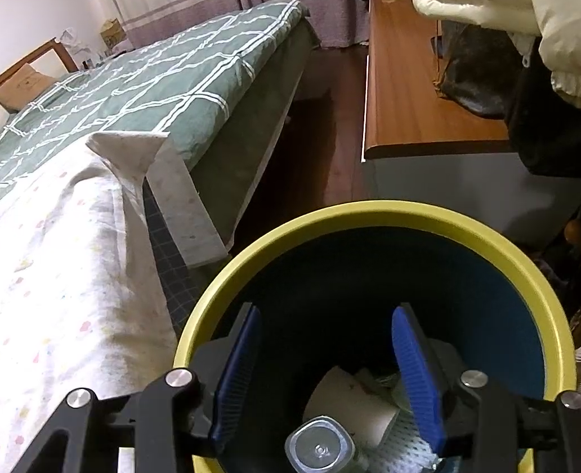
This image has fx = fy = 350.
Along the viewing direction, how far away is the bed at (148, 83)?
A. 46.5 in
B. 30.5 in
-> A.
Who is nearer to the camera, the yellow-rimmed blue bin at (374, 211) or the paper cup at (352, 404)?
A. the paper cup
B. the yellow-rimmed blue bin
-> B.
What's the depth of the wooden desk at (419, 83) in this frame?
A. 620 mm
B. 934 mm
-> A.
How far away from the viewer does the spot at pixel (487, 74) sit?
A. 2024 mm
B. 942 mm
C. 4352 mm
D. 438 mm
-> D.
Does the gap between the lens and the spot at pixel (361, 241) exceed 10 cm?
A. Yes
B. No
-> A.
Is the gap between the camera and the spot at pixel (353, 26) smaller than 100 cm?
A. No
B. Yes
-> A.
